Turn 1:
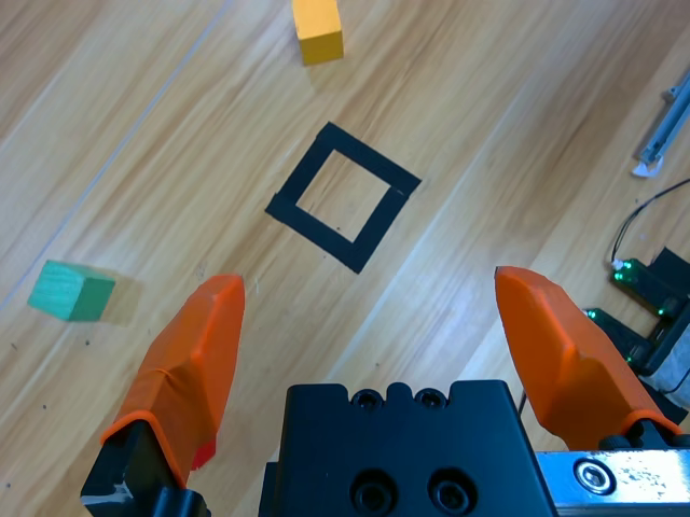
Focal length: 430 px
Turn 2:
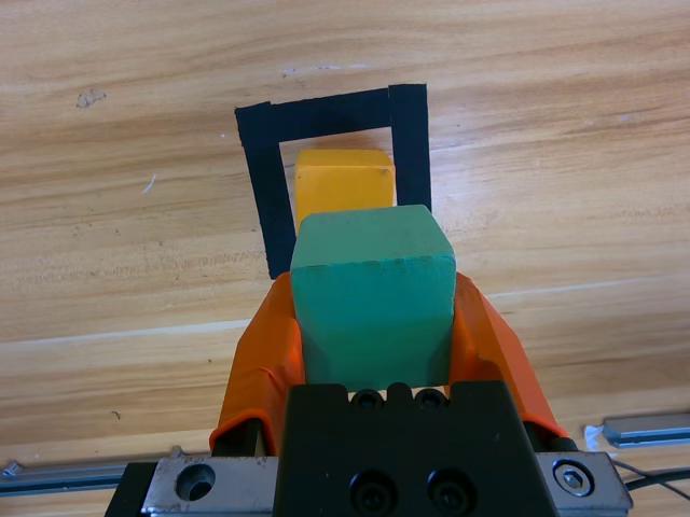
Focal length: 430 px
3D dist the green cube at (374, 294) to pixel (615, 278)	22.5 cm
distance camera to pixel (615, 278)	26.5 cm
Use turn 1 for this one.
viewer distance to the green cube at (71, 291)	34.4 cm
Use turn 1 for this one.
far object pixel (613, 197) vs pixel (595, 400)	Pixel (613, 197)
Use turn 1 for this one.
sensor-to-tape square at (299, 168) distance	38.8 cm
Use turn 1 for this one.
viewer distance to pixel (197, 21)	41.3 cm
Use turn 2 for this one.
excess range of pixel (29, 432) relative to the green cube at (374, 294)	21.4 cm
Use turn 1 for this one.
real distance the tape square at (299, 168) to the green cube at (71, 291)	21.7 cm
